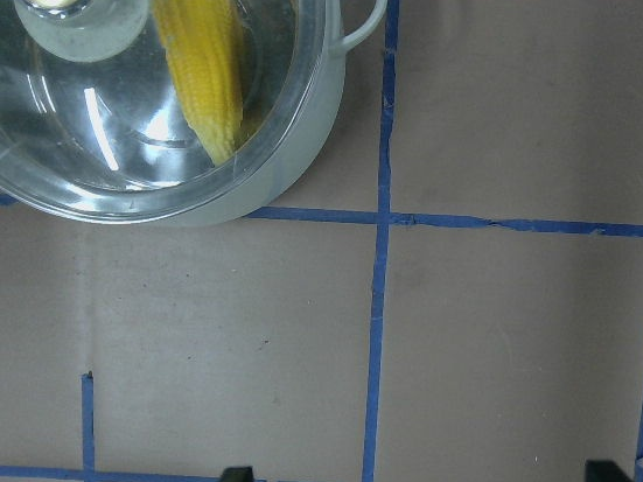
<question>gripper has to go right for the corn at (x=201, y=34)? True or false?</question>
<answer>false</answer>
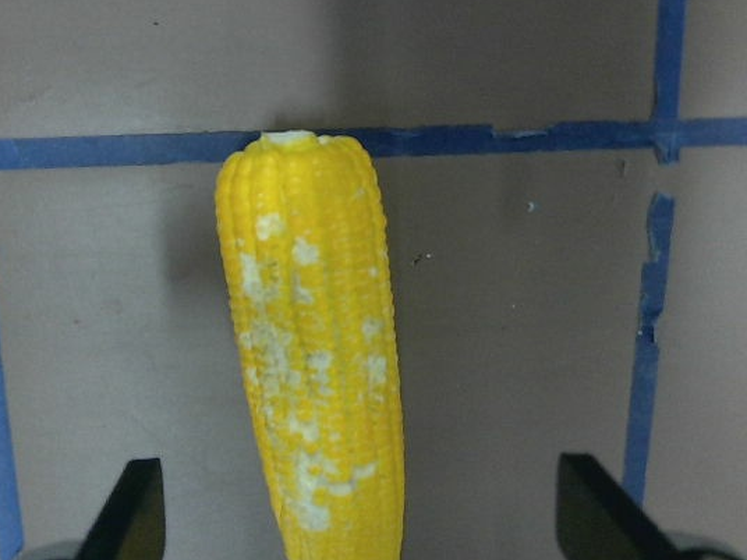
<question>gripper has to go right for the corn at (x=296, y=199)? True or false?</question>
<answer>false</answer>
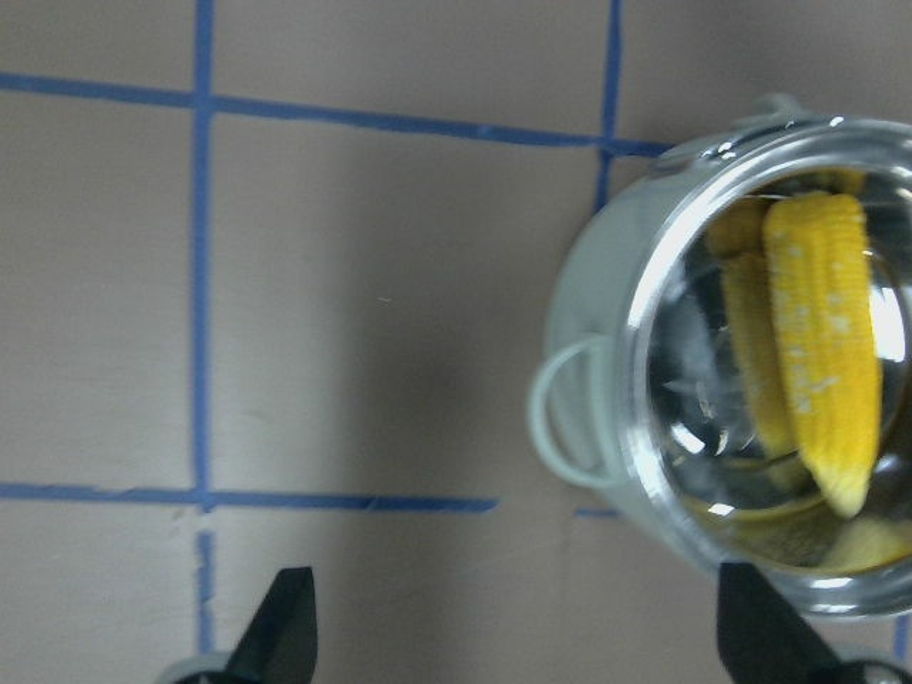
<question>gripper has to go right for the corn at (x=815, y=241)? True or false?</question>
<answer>true</answer>
